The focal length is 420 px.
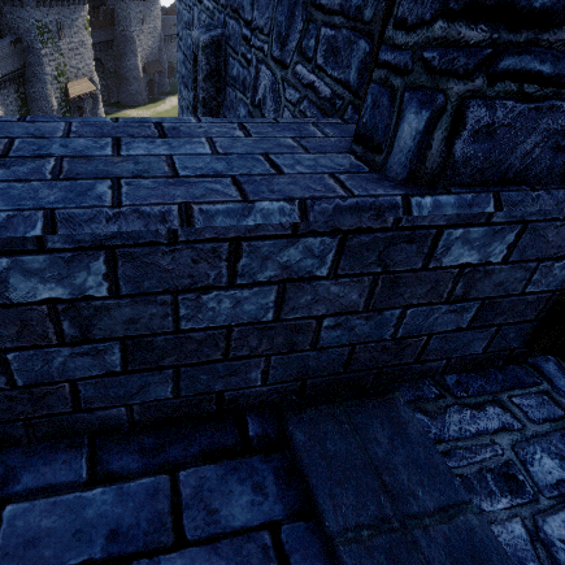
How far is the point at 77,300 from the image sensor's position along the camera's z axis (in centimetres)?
124

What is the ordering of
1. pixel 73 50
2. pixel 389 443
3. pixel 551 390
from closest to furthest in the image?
pixel 389 443
pixel 551 390
pixel 73 50

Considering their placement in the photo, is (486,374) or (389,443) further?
(486,374)

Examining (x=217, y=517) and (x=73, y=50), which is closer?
(x=217, y=517)

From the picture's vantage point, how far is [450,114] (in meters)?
1.44

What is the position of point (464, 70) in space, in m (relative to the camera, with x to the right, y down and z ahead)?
(0.55, -0.66, 1.36)

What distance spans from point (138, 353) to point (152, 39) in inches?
2906

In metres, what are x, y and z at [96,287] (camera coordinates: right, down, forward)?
(-0.59, 0.02, 1.24)

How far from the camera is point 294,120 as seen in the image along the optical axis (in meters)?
2.09

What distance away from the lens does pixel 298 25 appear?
2.73m

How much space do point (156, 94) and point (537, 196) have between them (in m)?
75.2

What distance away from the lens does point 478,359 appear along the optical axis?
223cm

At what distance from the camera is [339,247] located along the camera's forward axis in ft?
4.81

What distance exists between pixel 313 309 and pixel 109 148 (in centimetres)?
99

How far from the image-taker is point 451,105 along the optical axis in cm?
142

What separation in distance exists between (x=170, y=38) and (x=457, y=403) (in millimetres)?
82627

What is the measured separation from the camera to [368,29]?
2.02 metres

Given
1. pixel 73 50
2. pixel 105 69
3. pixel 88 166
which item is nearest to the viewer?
pixel 88 166

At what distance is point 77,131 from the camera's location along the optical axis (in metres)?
1.61

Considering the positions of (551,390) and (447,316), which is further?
(551,390)

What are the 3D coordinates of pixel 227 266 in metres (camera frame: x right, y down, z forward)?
(-0.19, -0.05, 1.36)

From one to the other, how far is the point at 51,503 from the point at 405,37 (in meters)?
2.05

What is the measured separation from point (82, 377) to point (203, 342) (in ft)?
1.50
